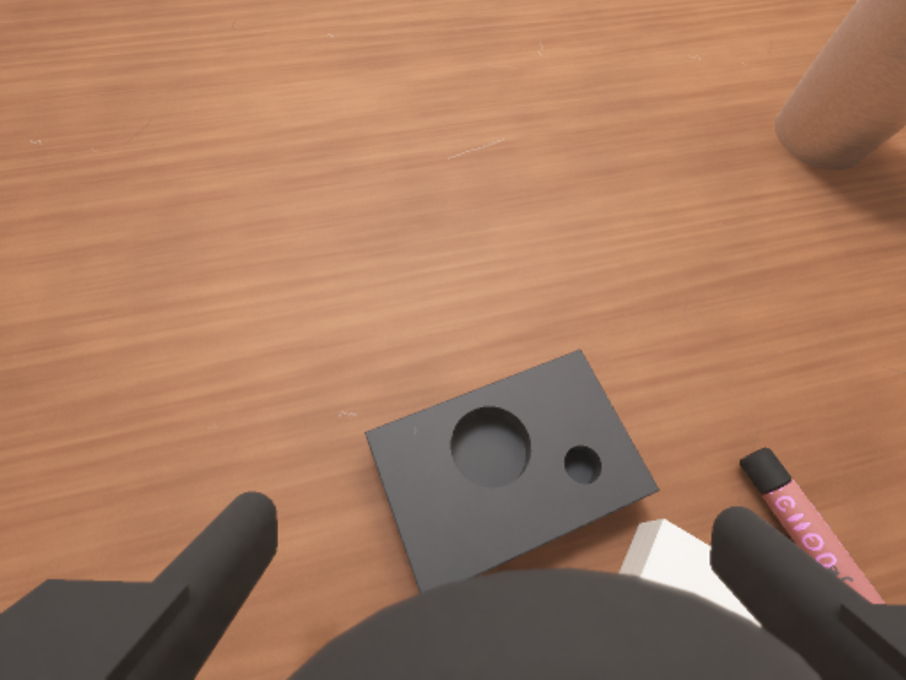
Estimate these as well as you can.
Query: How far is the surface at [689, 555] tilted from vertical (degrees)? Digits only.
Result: 90
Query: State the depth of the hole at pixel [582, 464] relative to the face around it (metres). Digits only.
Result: 0.010
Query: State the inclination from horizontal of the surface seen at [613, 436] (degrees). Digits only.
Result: 0
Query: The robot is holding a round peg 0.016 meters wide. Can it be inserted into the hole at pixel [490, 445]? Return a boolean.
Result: true
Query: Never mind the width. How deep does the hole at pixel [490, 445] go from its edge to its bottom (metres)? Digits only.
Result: 0.010
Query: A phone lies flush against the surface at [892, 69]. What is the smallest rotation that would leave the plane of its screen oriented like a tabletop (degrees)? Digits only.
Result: 89
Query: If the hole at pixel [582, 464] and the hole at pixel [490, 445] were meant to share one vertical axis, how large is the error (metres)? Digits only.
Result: 0.030
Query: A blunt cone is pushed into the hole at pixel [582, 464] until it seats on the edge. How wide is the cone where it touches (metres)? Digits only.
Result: 0.012
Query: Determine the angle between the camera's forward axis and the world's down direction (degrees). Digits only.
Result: 25
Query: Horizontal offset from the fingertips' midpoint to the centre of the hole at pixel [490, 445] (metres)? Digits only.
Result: 0.029
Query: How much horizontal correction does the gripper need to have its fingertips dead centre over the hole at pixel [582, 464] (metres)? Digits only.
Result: 0.041
